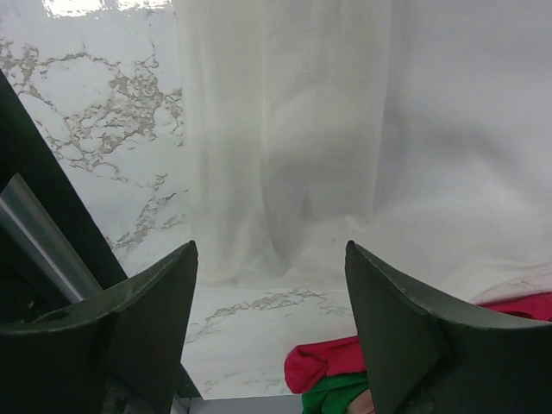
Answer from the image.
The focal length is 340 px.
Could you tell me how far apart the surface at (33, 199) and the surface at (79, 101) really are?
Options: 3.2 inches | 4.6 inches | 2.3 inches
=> 3.2 inches
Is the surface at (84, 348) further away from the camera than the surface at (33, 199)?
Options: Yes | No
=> No
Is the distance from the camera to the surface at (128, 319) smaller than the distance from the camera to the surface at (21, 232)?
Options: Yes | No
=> Yes
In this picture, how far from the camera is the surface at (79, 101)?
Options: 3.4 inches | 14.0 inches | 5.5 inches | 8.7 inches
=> 5.5 inches
